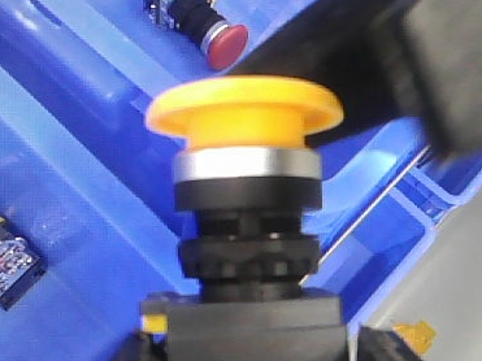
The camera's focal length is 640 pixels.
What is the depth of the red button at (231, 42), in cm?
47.7
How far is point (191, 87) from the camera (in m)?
0.11
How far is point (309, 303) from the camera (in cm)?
11.3
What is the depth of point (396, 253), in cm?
100.5
